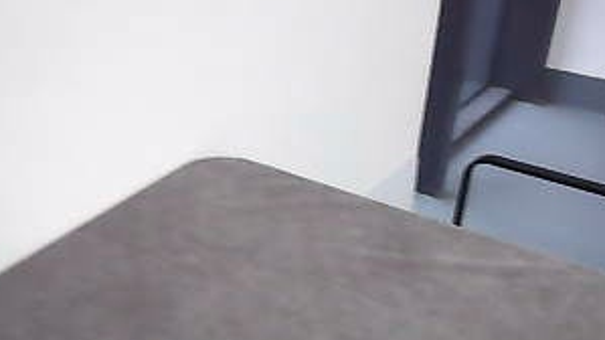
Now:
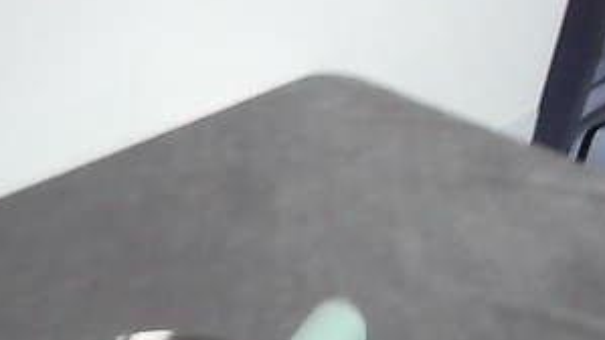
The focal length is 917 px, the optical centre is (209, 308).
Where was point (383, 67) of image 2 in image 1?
[266, 140]
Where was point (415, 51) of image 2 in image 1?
[296, 119]
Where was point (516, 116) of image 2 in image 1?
[395, 168]
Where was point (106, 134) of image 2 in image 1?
out of view
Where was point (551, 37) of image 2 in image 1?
[423, 83]
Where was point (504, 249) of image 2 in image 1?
out of view
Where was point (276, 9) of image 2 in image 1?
[151, 100]
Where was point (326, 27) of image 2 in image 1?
[205, 110]
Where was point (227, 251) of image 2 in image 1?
out of view
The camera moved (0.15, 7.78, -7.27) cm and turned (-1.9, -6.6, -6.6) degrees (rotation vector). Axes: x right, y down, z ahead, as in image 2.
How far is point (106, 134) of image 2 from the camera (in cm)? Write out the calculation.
Same point in image 1: out of view, so can't triangulate
Depth by eye ≈ 83.2 cm
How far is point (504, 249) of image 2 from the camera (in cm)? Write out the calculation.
Same point in image 1: out of view, so can't triangulate
Depth by eye ≈ 74.8 cm
